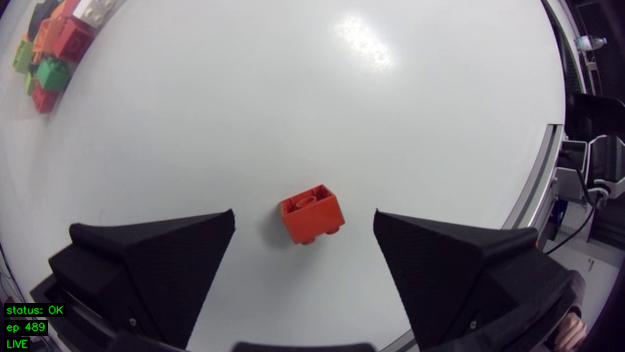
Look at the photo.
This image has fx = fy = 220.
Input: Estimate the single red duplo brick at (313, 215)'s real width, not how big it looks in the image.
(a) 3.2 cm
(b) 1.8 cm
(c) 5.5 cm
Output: a
